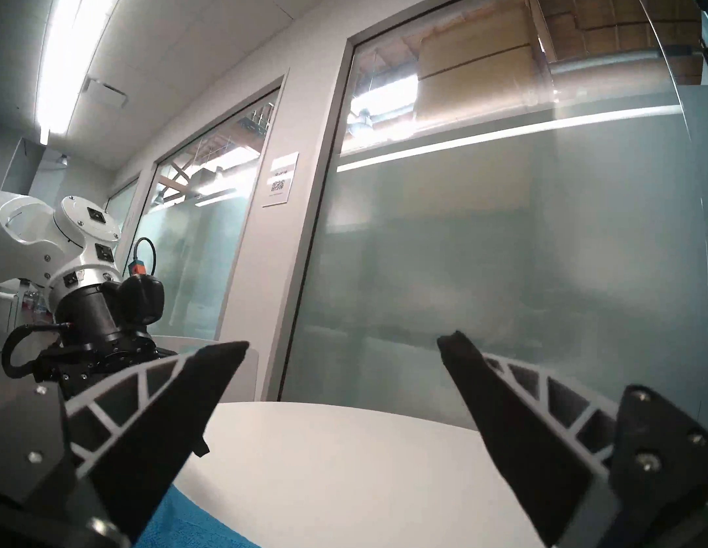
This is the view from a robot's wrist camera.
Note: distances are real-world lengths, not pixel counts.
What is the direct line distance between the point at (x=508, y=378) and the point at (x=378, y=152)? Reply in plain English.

I'd say 140.0 cm.

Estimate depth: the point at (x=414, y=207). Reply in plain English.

It's 117.4 cm away.

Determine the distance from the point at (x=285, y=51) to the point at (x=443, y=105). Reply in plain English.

Roughly 146.8 cm in a straight line.

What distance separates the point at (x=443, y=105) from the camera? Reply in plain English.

Approximately 123.7 cm.

